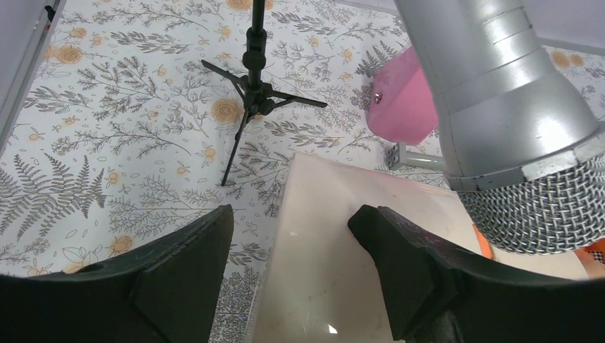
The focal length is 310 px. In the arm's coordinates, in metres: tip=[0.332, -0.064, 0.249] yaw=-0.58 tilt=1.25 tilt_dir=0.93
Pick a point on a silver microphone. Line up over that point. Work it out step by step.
Silver microphone: pixel (521, 132)
Where the gripper would land: (299, 213)
Offset right in the picture ≈ 0.053 m
Offset up in the picture ≈ 0.007 m
Picture right, in the arm's axes = (cos(yaw), sin(yaw)) = (cos(-0.58), sin(-0.58)) = (0.836, -0.548)
Picture up, in the arm's axes = (-sin(yaw), cos(yaw)) = (0.548, 0.836)
Move = offset right · picture right + offset up · picture up = 0.053 · (0.836, -0.548) + 0.007 · (0.548, 0.836) = (0.048, -0.023) m
Target = tip + move = (0.332, -0.064) + (0.048, -0.023) = (0.380, -0.087) m
Distance to move = √(0.048² + (-0.023)²) = 0.053 m
Lined up before the move (within 0.02 m)? 0.053 ≥ 0.02, so no
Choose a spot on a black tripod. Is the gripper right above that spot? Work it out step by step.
Black tripod: pixel (255, 91)
Where the gripper would land: (299, 213)
Offset right in the picture ≈ -0.026 m
Offset up in the picture ≈ 0.184 m
Picture right, in the arm's axes = (cos(yaw), sin(yaw)) = (cos(-0.58), sin(-0.58)) = (0.836, -0.548)
Picture up, in the arm's axes = (-sin(yaw), cos(yaw)) = (0.548, 0.836)
Move = offset right · picture right + offset up · picture up = -0.026 · (0.836, -0.548) + 0.184 · (0.548, 0.836) = (0.079, 0.168) m
Target = tip + move = (0.332, -0.064) + (0.079, 0.168) = (0.411, 0.104) m
Distance to move = √(0.079² + 0.168²) = 0.186 m
Lined up (within 0.02 m)? 0.186 ≥ 0.02, so no
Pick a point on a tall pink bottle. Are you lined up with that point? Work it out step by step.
Tall pink bottle: pixel (402, 113)
Where the gripper would land: (299, 213)
Offset right in the picture ≈ 0.168 m
Offset up in the picture ≈ 0.185 m
Picture right, in the arm's axes = (cos(yaw), sin(yaw)) = (cos(-0.58), sin(-0.58)) = (0.836, -0.548)
Picture up, in the arm's axes = (-sin(yaw), cos(yaw)) = (0.548, 0.836)
Move = offset right · picture right + offset up · picture up = 0.168 · (0.836, -0.548) + 0.185 · (0.548, 0.836) = (0.242, 0.063) m
Target = tip + move = (0.332, -0.064) + (0.242, 0.063) = (0.574, -0.001) m
Distance to move = √(0.242² + 0.063²) = 0.250 m
Lined up (within 0.02 m)? 0.250 ≥ 0.02, so no
